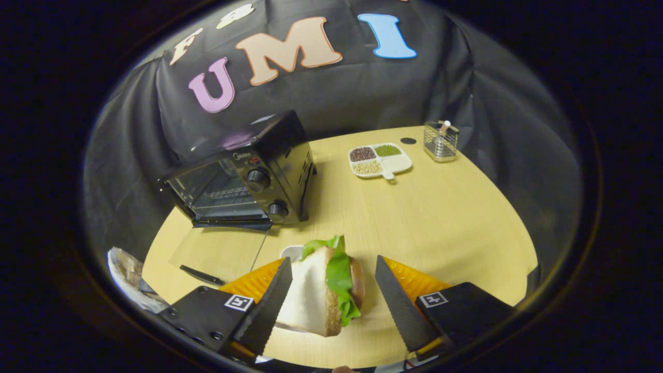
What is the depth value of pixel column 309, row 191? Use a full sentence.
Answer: The camera sees pixel column 309, row 191 at a depth of 37.1cm.
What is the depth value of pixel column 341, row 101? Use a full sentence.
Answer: The camera sees pixel column 341, row 101 at a depth of 53.0cm.
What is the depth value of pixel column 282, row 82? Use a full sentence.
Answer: The camera sees pixel column 282, row 82 at a depth of 48.2cm.
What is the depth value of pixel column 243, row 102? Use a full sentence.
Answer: The camera sees pixel column 243, row 102 at a depth of 54.2cm.
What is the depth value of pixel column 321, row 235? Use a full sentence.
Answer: The camera sees pixel column 321, row 235 at a depth of 28.2cm.
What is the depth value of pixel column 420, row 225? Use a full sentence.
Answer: The camera sees pixel column 420, row 225 at a depth of 26.1cm.
